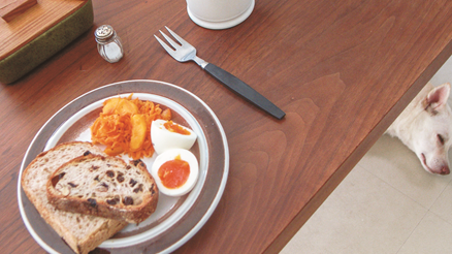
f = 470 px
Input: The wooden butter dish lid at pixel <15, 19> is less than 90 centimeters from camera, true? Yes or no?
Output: yes
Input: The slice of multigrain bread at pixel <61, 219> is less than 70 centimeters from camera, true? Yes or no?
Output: yes
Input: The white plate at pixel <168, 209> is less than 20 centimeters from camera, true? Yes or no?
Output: no
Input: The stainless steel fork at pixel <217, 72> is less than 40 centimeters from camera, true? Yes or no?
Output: no
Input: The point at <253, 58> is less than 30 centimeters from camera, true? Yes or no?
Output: no
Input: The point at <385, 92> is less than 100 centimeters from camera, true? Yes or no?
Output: yes
